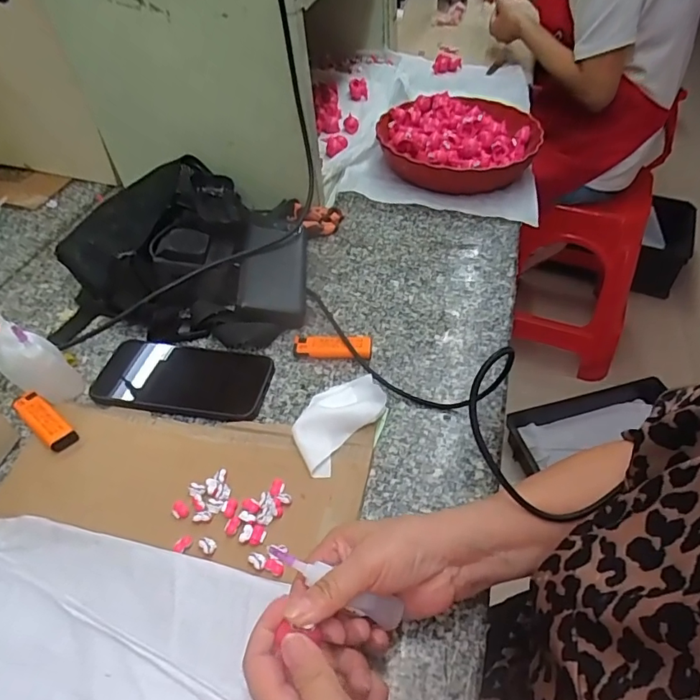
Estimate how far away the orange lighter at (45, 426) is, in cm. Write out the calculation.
Opposite edges: (20, 396), (69, 447)
Real size ≈ 6.4 cm
Size in pixels = √((69 − 20)² + (447 − 396)²) = 71 px
Focal length ≈ 490 px
Depth = focal length × real size / size in pixels = 490 × 6.4 / 71 = 44.2 cm
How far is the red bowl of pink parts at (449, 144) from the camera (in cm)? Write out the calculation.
Opposite edges: (376, 125), (538, 150)
Real size ≈ 25.2 cm
Size in pixels = √((538 − 376)² + (150 − 125)²) = 164 px
Depth = focal length × real size / size in pixels = 490 × 25.2 / 164 = 75.3 cm
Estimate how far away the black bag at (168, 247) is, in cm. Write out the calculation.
Opposite edges: (55, 251), (306, 251)
Real size ≈ 29.4 cm
Size in pixels = 306 − 55 = 251 px
Depth = focal length × real size / size in pixels = 490 × 29.4 / 251 = 57.4 cm
